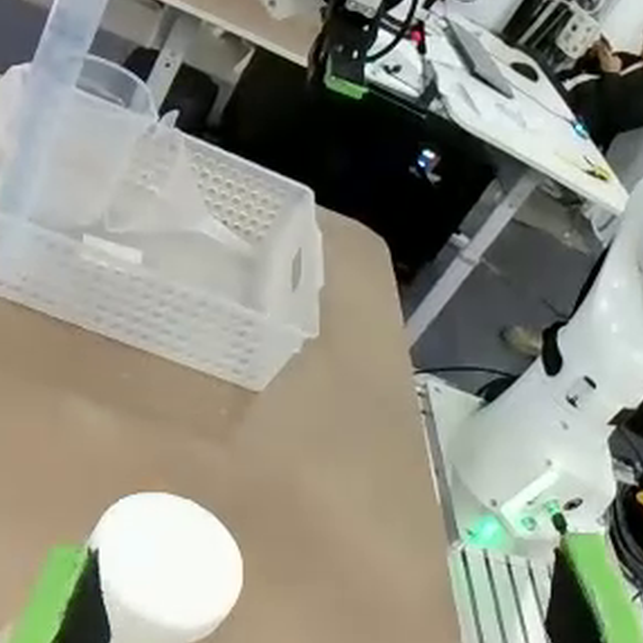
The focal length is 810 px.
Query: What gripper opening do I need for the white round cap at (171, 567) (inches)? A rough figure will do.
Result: 2 in
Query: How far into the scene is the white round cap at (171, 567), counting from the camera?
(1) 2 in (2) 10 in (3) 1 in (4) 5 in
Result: (2)
